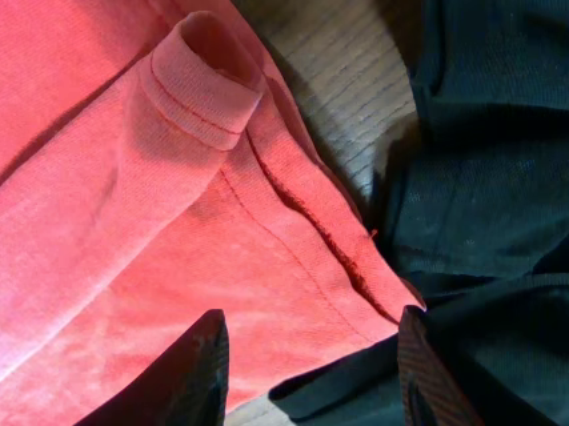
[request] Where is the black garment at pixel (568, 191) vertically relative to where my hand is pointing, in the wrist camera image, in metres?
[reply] up 0.016 m
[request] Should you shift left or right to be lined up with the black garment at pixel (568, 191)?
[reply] right
